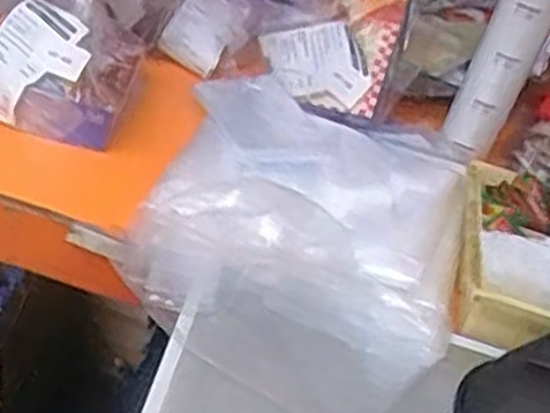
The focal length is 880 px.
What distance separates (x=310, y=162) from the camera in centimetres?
94.9

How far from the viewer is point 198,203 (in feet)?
2.681

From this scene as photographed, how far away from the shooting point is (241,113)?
1036mm

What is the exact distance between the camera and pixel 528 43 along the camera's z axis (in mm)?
1002

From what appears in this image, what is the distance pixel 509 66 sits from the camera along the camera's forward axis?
1042 millimetres

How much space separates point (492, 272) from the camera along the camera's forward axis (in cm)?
83.3

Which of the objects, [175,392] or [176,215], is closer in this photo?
[175,392]

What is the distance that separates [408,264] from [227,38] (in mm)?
482

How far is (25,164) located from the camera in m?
0.960

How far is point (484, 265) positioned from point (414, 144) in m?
0.224

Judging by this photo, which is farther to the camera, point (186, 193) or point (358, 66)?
point (358, 66)

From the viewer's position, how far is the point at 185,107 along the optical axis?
1080mm

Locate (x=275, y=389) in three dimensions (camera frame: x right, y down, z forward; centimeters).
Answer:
(-0.1, 14.8, 72.5)

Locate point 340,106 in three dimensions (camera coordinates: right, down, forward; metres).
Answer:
(0.080, -0.122, 1.073)

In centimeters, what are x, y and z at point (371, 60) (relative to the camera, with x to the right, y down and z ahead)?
(11.8, -17.8, 107.5)

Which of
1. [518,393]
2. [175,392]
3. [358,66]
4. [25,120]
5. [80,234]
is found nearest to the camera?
[175,392]

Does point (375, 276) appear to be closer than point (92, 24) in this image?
Yes

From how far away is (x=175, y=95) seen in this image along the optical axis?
108.9cm

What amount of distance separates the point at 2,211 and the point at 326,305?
1.087ft

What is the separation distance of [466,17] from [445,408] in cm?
65.0

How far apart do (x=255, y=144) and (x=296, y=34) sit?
18.7cm

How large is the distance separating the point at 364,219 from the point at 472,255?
110mm

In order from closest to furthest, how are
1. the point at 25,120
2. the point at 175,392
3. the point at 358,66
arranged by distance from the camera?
the point at 175,392, the point at 25,120, the point at 358,66
